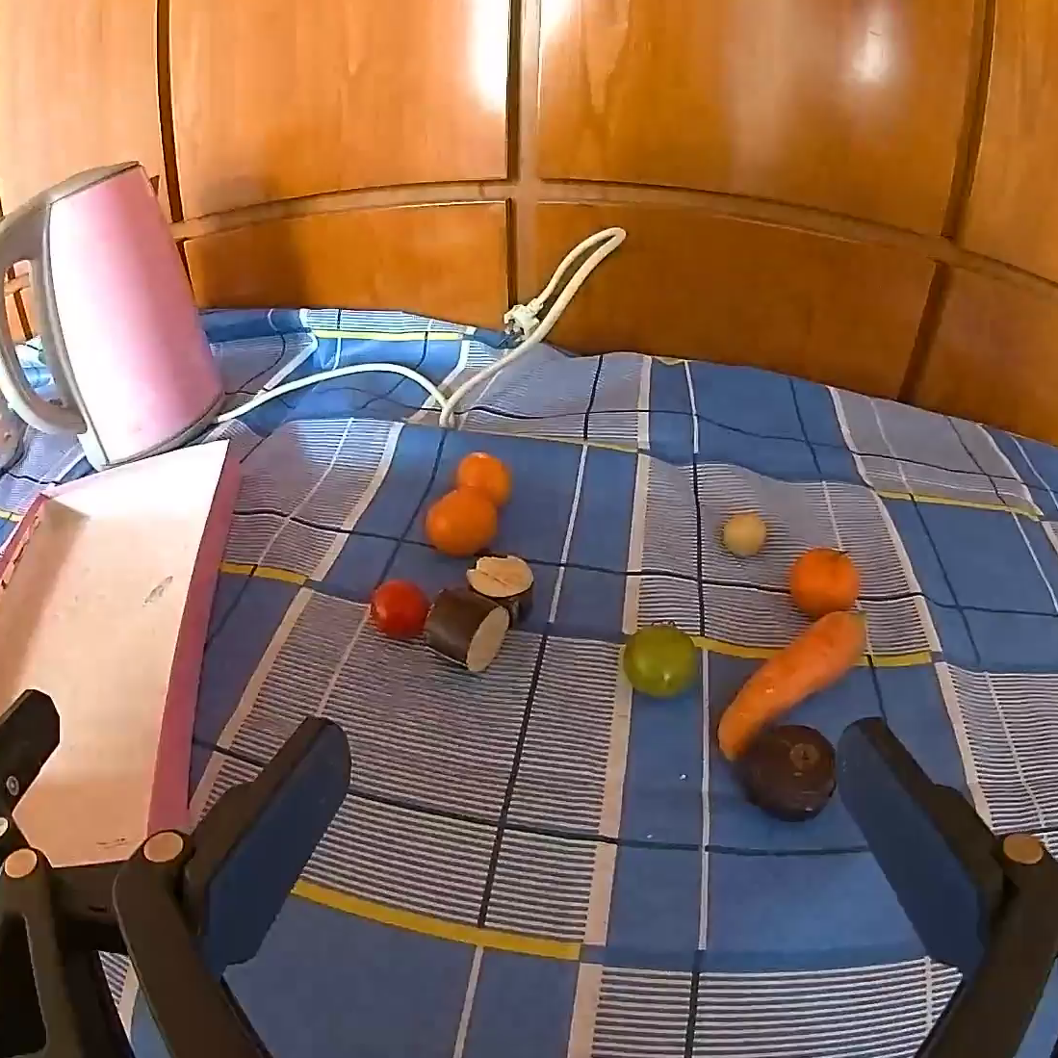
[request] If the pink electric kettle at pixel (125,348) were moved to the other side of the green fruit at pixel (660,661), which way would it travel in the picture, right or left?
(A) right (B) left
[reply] A
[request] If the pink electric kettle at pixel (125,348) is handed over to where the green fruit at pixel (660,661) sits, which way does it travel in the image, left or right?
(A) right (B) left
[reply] A
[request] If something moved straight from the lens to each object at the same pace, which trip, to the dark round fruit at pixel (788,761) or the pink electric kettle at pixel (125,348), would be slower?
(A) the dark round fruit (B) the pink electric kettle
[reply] B
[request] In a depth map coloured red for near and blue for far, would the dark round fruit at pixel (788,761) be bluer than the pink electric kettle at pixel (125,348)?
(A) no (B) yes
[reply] A
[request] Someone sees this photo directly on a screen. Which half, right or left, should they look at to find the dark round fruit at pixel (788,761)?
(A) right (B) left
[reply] A
